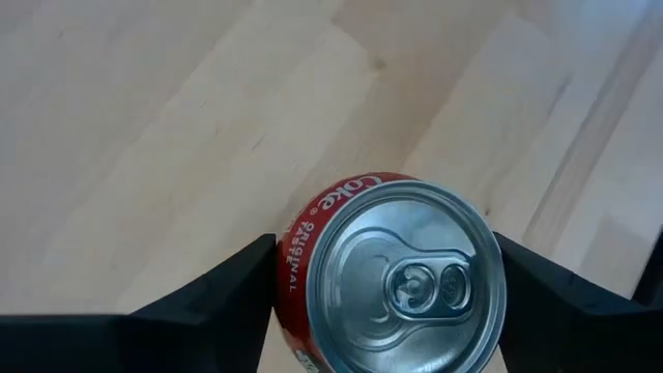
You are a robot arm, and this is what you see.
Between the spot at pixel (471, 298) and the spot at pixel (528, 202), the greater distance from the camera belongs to the spot at pixel (528, 202).
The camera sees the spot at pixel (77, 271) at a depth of 18.3 cm.
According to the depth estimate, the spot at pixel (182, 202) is 19.3 cm from the camera.
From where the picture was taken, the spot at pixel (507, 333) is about 7.7 cm away.
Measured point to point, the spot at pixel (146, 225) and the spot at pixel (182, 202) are 2.3 cm apart.
